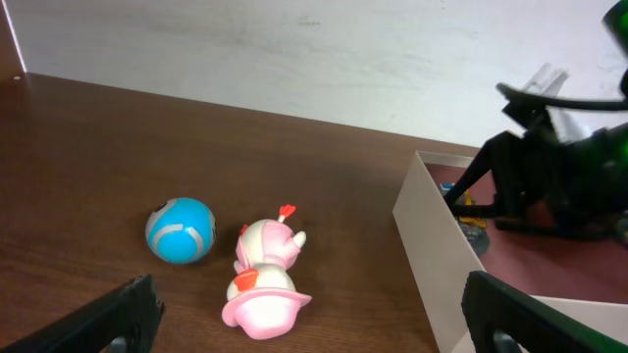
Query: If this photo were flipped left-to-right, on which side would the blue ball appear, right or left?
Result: Right.
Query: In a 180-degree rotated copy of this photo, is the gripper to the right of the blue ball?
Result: No.
